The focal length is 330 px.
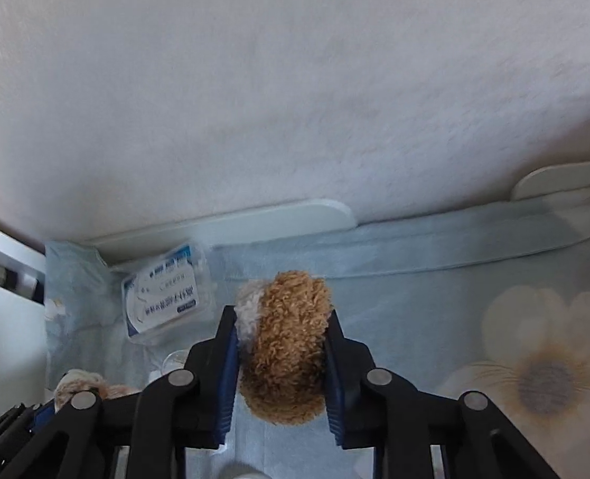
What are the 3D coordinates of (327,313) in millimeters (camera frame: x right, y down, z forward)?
(12, 26, 111)

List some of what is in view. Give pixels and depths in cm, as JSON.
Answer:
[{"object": "fluffy brown-and-white hair clip", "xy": [284, 348], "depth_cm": 10.2}]

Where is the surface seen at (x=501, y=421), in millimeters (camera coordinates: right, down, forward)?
(49, 43, 56)

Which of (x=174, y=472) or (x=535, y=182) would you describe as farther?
(x=535, y=182)

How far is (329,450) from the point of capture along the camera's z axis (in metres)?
0.167

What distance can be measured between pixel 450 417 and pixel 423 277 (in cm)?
13.3

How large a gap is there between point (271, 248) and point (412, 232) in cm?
10.4

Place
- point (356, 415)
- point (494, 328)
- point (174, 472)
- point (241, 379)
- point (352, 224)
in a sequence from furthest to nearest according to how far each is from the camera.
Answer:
point (352, 224)
point (494, 328)
point (241, 379)
point (356, 415)
point (174, 472)

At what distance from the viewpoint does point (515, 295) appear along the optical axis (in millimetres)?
155

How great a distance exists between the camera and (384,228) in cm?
21.4

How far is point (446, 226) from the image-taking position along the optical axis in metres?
0.195

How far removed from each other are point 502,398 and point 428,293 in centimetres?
8.1

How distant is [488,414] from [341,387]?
0.129 feet

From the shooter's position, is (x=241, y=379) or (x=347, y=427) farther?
(x=241, y=379)

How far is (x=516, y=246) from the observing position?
0.542 ft

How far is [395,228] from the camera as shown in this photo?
0.211 metres

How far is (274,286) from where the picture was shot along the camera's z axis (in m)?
0.115

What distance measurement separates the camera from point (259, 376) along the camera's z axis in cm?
10.0
